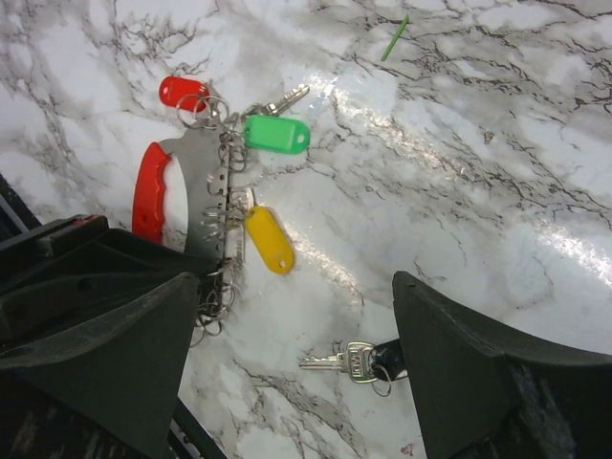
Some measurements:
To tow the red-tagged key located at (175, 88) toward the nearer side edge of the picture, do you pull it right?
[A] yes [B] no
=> B
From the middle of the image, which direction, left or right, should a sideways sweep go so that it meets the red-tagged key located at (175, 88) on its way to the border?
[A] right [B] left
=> B
